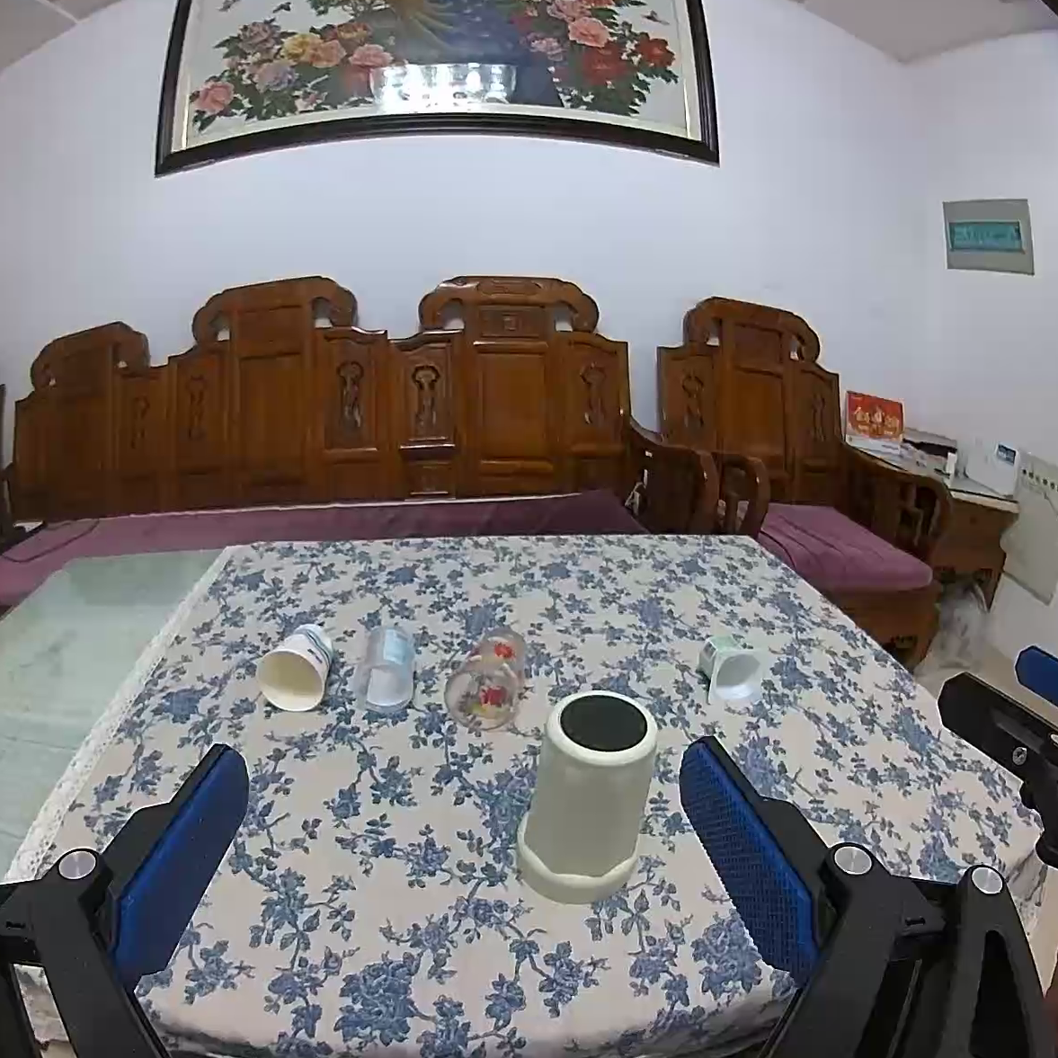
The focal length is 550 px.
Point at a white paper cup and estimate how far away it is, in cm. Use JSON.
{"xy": [297, 670], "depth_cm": 52.6}
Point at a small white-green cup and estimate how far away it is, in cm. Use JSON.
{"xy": [730, 670], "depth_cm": 53.1}
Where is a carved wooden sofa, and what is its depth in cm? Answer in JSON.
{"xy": [377, 413], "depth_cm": 153.2}
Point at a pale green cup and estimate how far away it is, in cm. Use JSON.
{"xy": [589, 804], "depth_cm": 30.4}
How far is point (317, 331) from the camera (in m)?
1.469
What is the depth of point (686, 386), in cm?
153.4
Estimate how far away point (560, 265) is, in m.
1.437
